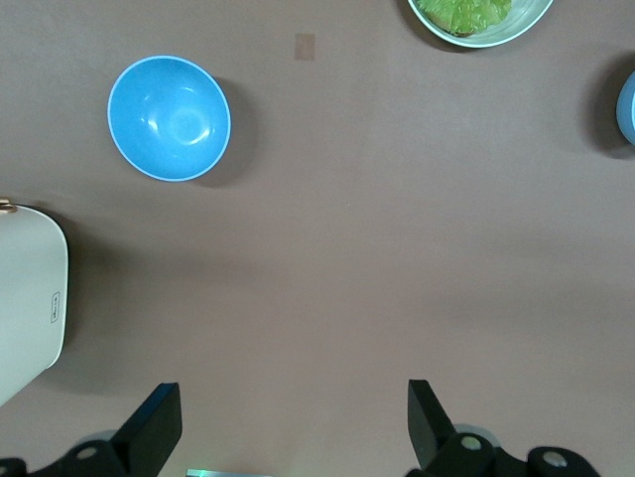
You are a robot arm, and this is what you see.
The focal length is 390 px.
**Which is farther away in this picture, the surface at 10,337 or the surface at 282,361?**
the surface at 282,361

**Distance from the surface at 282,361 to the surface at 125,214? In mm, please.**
299 millimetres

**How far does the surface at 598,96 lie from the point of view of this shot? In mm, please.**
498 millimetres

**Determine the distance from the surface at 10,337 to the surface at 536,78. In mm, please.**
693 millimetres

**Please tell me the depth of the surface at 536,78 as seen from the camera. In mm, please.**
488 millimetres

